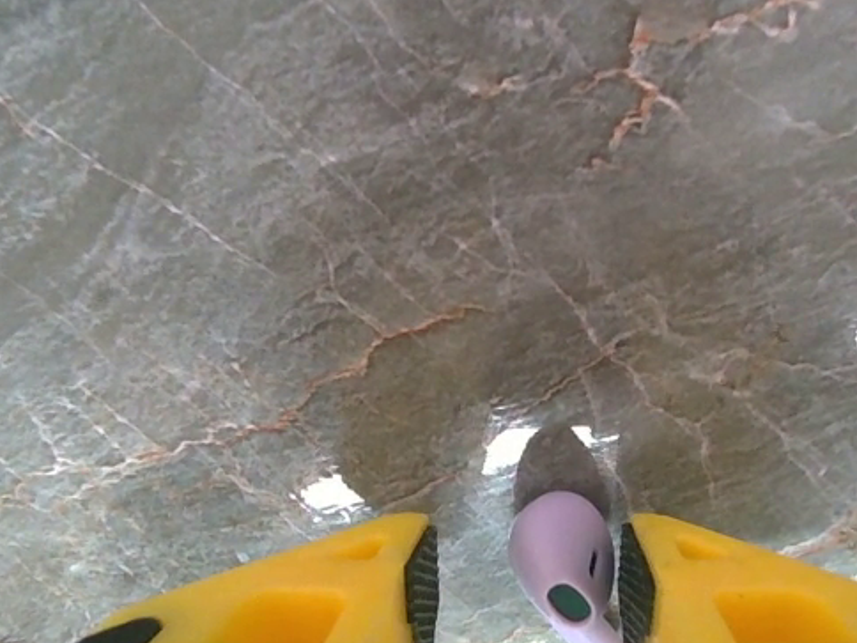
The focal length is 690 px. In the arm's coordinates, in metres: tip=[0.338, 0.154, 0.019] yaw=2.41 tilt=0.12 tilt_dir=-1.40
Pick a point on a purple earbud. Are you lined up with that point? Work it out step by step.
Purple earbud: pixel (565, 565)
Going straight down, the gripper lands at: (530, 545)
Gap right in the picture ~ 0.004 m
Gap up in the picture ~ 0.003 m
Picture right, in the arm's axes = (cos(yaw), sin(yaw)) = (cos(2.41), sin(2.41)) = (-0.744, 0.668)
Picture up, in the arm's axes = (-sin(yaw), cos(yaw)) = (-0.668, -0.744)
Move = gap right * picture right + gap up * picture up = 0.004 * (-0.744, 0.668) + 0.003 * (-0.668, -0.744) = (-0.005, 0.000) m
New position = tip + move = (0.338, 0.154) + (-0.005, 0.000) = (0.333, 0.154) m
Distance to move = sqrt((-0.005)**2 + 0.000**2) = 0.005 m
Lined up (within 0.02 m)? 0.005 < 0.02, so yes
